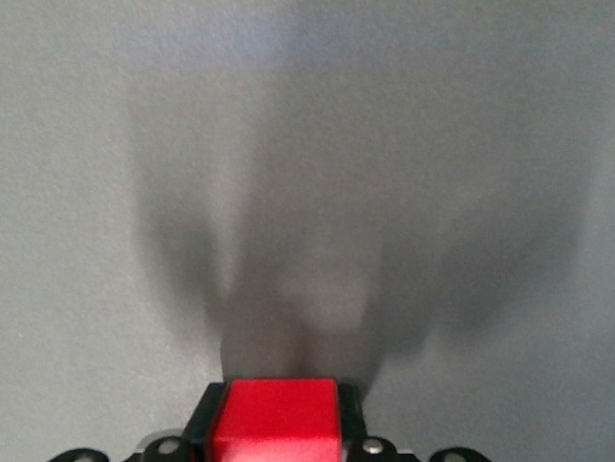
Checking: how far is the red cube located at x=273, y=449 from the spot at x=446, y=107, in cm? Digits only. 11
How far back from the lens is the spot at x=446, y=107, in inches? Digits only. 5
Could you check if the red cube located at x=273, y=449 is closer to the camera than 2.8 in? No.
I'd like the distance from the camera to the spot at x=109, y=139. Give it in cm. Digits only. 14
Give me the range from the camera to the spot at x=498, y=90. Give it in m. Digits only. 0.14
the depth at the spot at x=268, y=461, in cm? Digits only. 12
